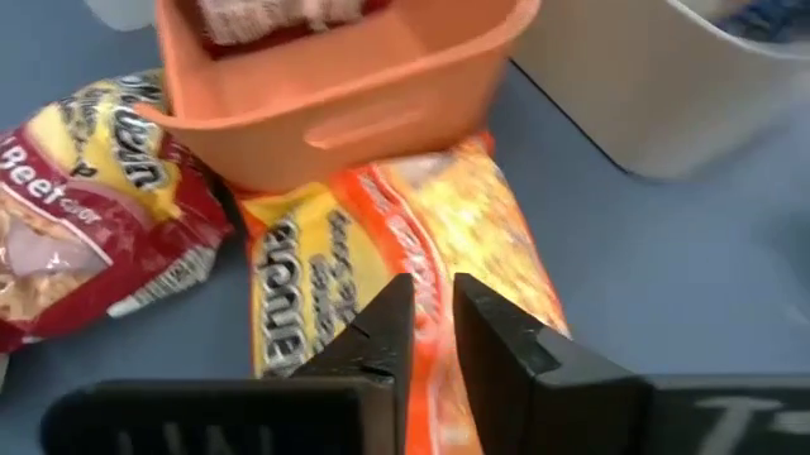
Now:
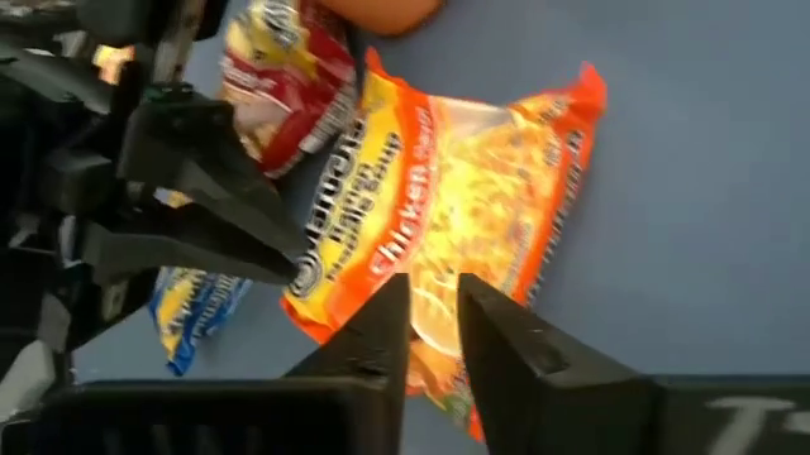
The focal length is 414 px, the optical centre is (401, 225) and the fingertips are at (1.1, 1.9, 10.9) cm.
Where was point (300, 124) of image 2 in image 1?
[120, 281]
